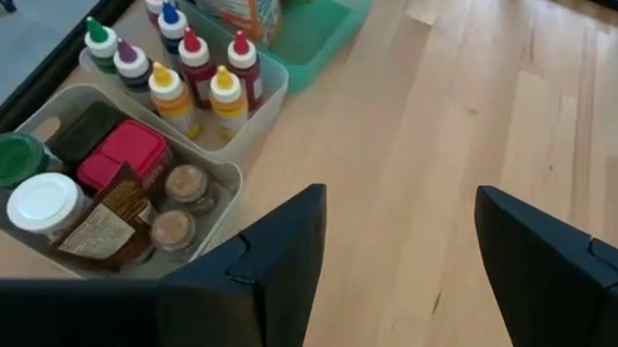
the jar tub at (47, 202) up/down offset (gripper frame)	down 3.8 inches
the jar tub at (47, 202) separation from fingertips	12.4 inches
